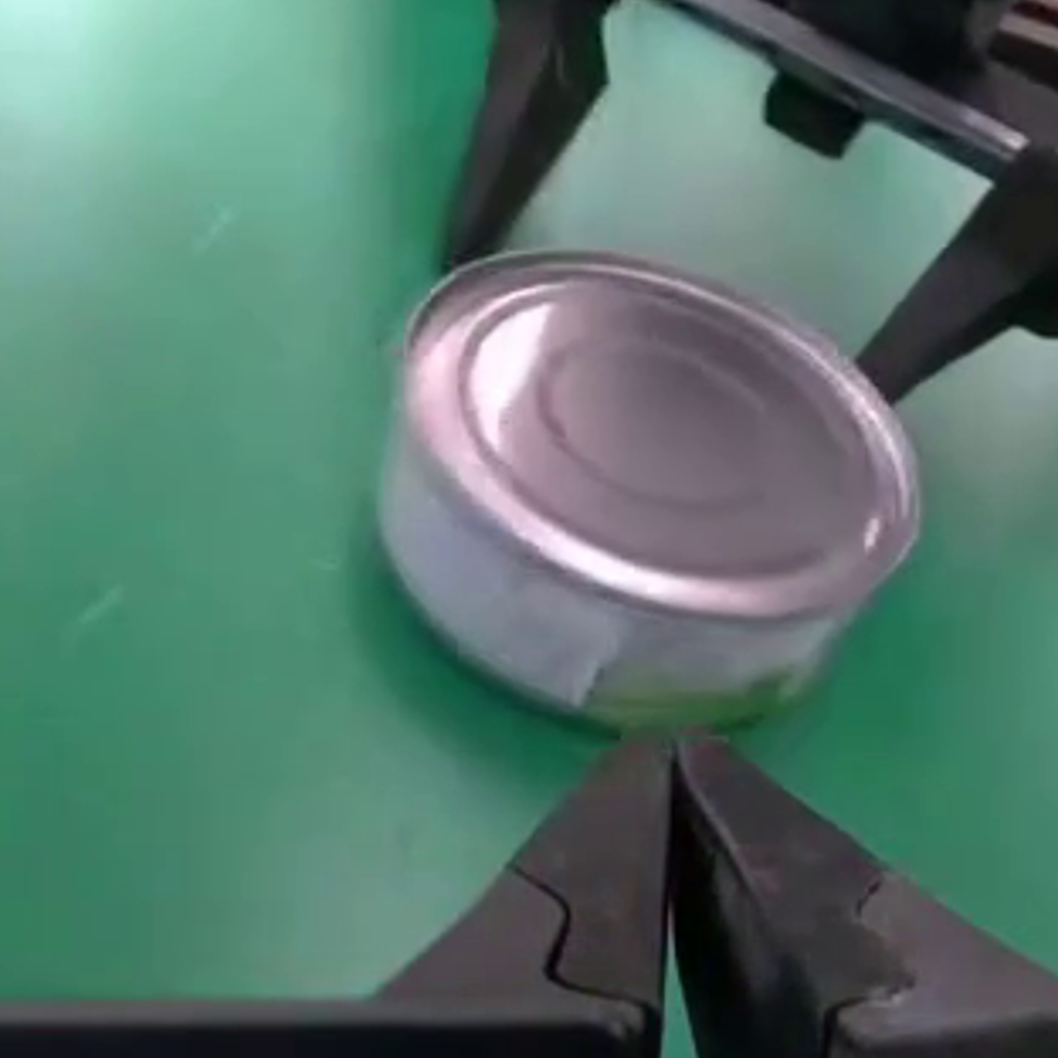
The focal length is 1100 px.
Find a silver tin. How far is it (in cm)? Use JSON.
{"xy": [652, 513], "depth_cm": 15.7}
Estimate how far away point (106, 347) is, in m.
0.197
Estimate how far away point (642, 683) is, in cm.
15.9
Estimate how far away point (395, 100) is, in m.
0.289
